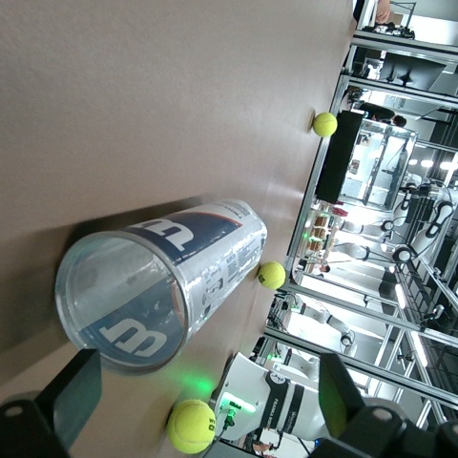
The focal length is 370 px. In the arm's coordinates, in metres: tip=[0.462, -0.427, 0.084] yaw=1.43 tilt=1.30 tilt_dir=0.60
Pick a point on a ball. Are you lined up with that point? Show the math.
Ball: pixel (191, 424)
Spot straight below the gripper: (44, 305)
Offset right in the image ~ 0.034 m
Offset up in the image ~ -0.360 m
Image right, in the arm's axes = (cos(yaw), sin(yaw)) = (cos(1.43), sin(1.43)) = (0.140, 0.990)
Image up, in the arm's axes = (-sin(yaw), cos(yaw)) = (-0.990, 0.140)
Move = offset right * image right + offset up * image up = 0.034 * (0.140, 0.990) + (-0.360) * (-0.990, 0.140) = (0.361, -0.017) m
New position = tip + move = (0.462, -0.427) + (0.361, -0.017) = (0.823, -0.444) m
Length of the move = sqrt(0.361**2 + (-0.017)**2) = 0.361 m
Lined up (within 0.02 m)? 0.361 >= 0.02, so no
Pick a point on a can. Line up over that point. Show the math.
Can: pixel (138, 286)
Spot straight below the gripper: (44, 305)
Offset right in the image ~ 0.051 m
Offset up in the image ~ -0.050 m (measured in the arm's xy plane; from this camera angle, the point appears above the landing spot)
Image right, in the arm's axes = (cos(yaw), sin(yaw)) = (cos(1.43), sin(1.43)) = (0.140, 0.990)
Image up, in the arm's axes = (-sin(yaw), cos(yaw)) = (-0.990, 0.140)
Move = offset right * image right + offset up * image up = 0.051 * (0.140, 0.990) + (-0.050) * (-0.990, 0.140) = (0.057, 0.043) m
New position = tip + move = (0.462, -0.427) + (0.057, 0.043) = (0.519, -0.384) m
Length of the move = sqrt(0.057**2 + 0.043**2) = 0.071 m
Lined up before moving (within 0.02 m)? 0.071 >= 0.02, so no
